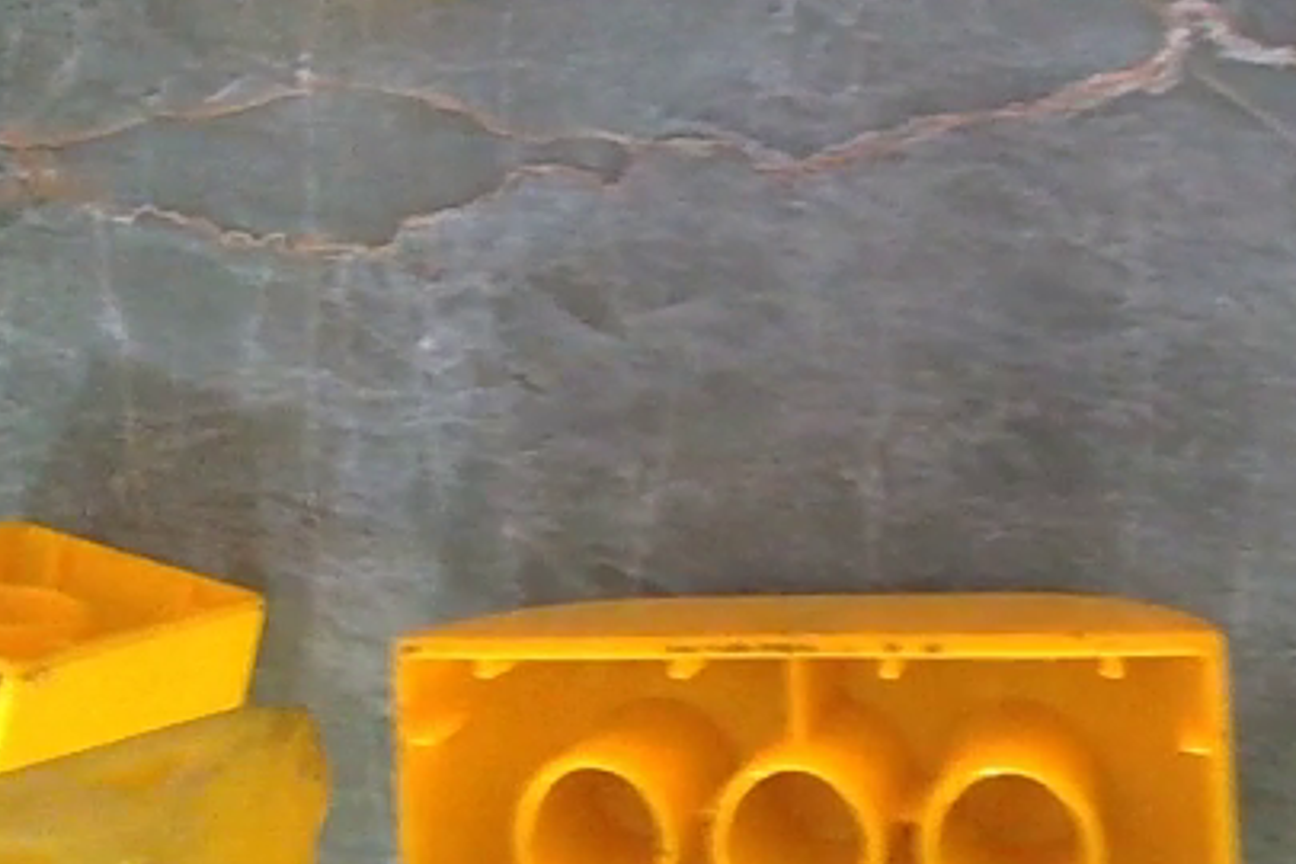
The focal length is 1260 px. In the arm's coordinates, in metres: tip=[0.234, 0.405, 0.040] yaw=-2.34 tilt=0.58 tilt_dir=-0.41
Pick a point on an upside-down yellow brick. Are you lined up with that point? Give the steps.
Upside-down yellow brick: at (814, 824)
Going straight down, the gripper lands at: (837, 770)
Gap right in the picture ≈ -0.002 m
Gap up in the picture ≈ -0.004 m
Picture right, in the arm's axes = (cos(yaw), sin(yaw)) = (cos(-2.34), sin(-2.34)) = (-0.696, -0.718)
Picture up, in the arm's axes = (-sin(yaw), cos(yaw)) = (0.718, -0.696)
Move = gap right × picture right + gap up × picture up = -0.002 × (-0.696, -0.718) + (-0.004) × (0.718, -0.696) = (-0.001, 0.004) m
New position = tip + move = (0.234, 0.405) + (-0.001, 0.004) = (0.233, 0.409) m
Distance to move = √((-0.001)² + 0.004²) = 0.004 m
Lined up (within 0.02 m)? 0.004 < 0.02, so yes
